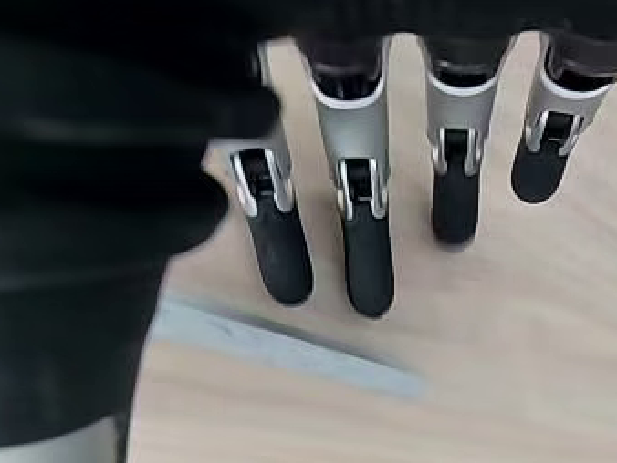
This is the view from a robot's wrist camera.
The point at (79, 128) has a depth from the camera of 5.2 cm.
The point at (260, 30) has a depth from the camera of 7.0 cm.
The point at (453, 8) has a depth from the camera of 8.6 cm.
The point at (10, 161) has a depth from the camera of 4.9 cm.
